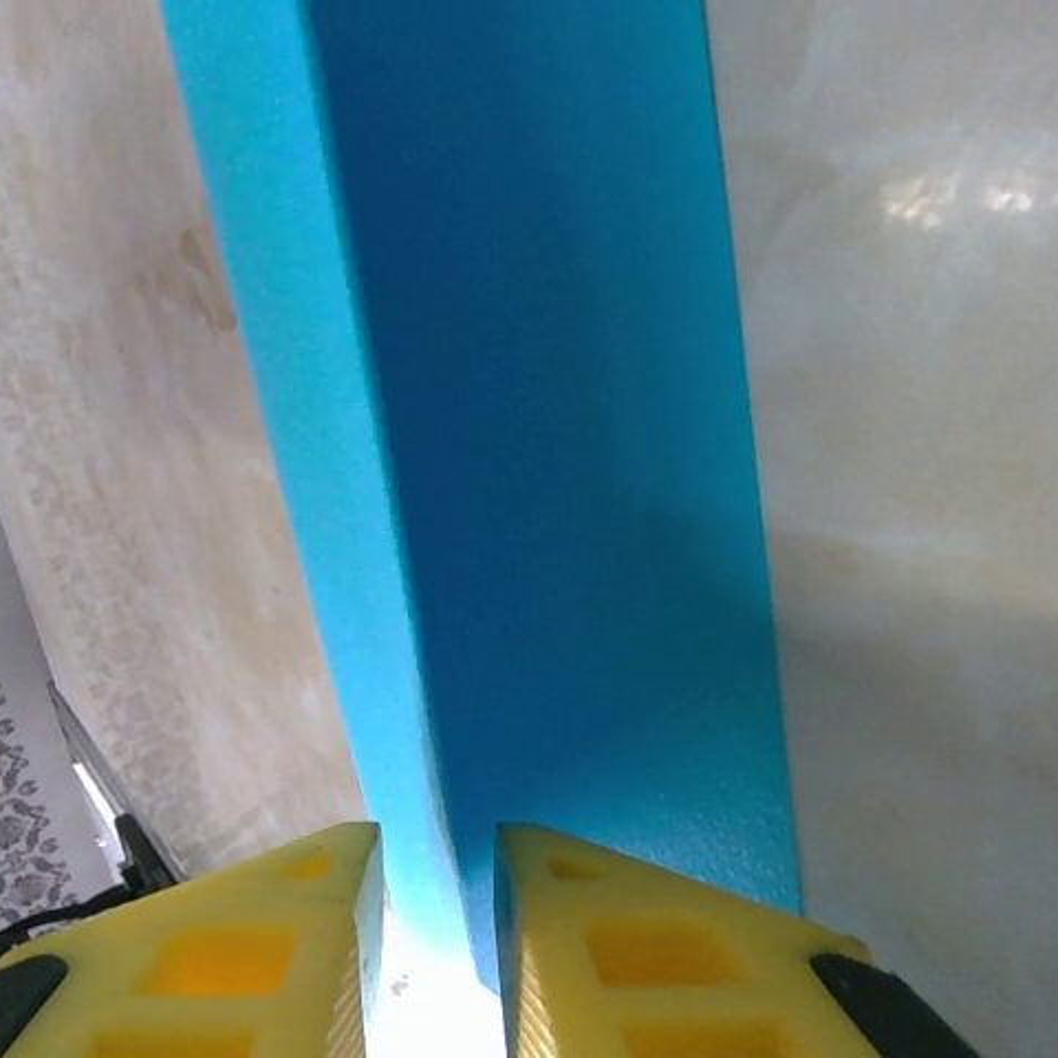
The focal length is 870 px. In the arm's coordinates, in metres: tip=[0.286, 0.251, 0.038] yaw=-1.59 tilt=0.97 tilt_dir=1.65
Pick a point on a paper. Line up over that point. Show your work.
Paper: pixel (545, 331)
Spot straight below the gripper: (457, 856)
Gap right in the image ≈ -0.005 m (measured parallel to the ground, though from here the point appears right of the landing spot)
Gap up in the image ≈ 0.054 m
Image right, in the arm's axes = (cos(yaw), sin(yaw)) = (cos(-1.59), sin(-1.59)) = (-0.019, -1.000)
Image up, in the arm's axes = (-sin(yaw), cos(yaw)) = (1.000, -0.019)
Move = gap right × image right + gap up × image up = -0.005 × (-0.019, -1.000) + 0.054 × (1.000, -0.019) = (0.054, 0.004) m
Goal = tip + move = (0.286, 0.251) + (0.054, 0.004) = (0.340, 0.255) m
Distance to move = √(0.054² + 0.004²) = 0.054 m
Lined up before the move (within 0.02 m)? 0.054 ≥ 0.02, so no
